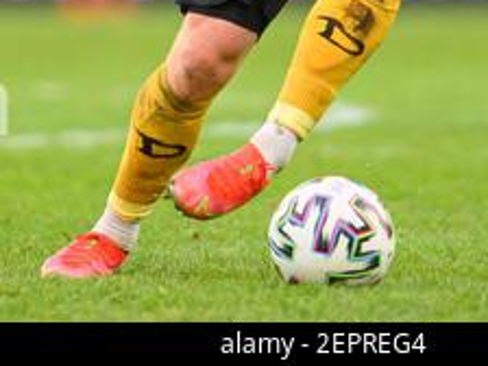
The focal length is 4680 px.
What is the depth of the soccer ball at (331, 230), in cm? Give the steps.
Edge pixels: (267, 235), (395, 235)
Physical size ≈ 29.3 cm
Apparent size = 395 − 267 = 128 px
Depth = focal length × physical size ÷ apparent size = 4680 × 29.3 ÷ 128 = 1071.3 cm
